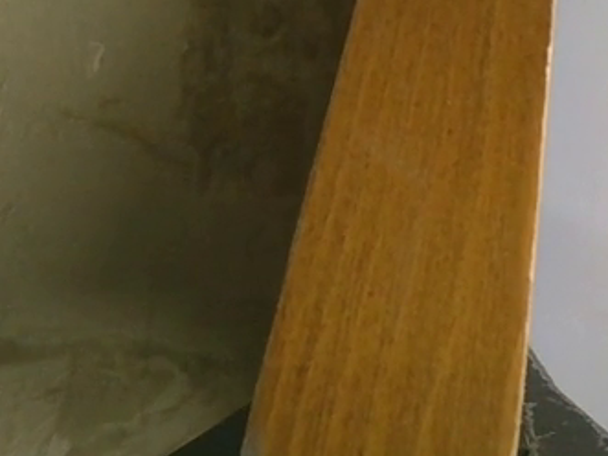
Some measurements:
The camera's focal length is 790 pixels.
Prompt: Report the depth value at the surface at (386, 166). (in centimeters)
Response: about 7.8 cm

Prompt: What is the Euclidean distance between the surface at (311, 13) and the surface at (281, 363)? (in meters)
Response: about 0.249 m

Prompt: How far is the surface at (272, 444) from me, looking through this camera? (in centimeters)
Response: about 6.9 cm

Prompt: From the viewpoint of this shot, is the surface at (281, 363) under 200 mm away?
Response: yes

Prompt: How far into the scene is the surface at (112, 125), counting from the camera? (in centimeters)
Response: about 22.2 cm

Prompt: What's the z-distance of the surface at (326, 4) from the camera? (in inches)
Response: about 12.2 in

